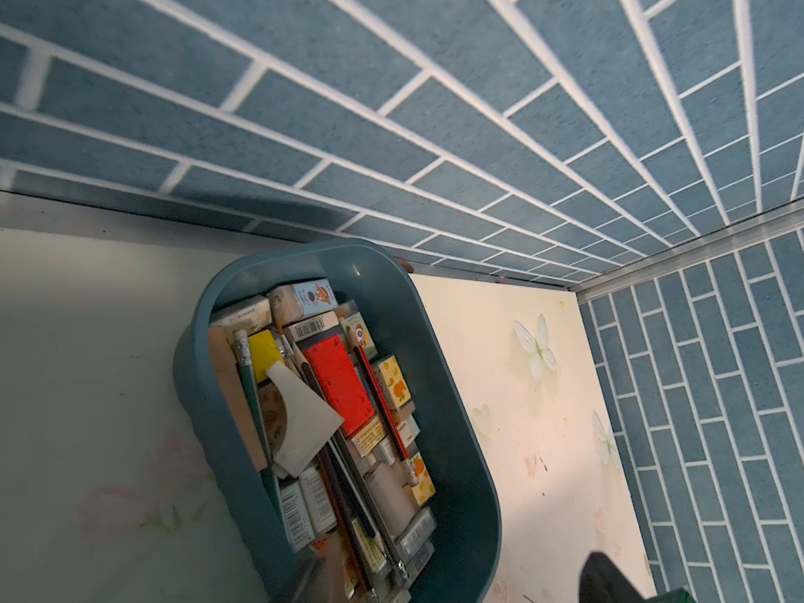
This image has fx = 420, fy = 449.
Operator: Along the approach direction, how far must the gripper still advance to reach the blue-grey tub at pixel x=454, y=472? [mm] Reply in plain English.
Robot: Close to 192 millimeters.
